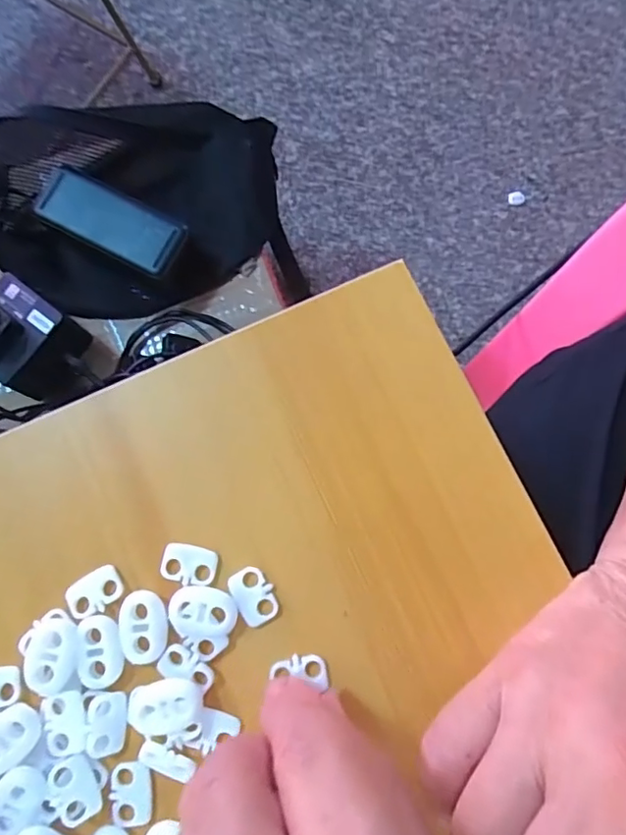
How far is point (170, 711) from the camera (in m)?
0.175
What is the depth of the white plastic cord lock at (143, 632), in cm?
18.3
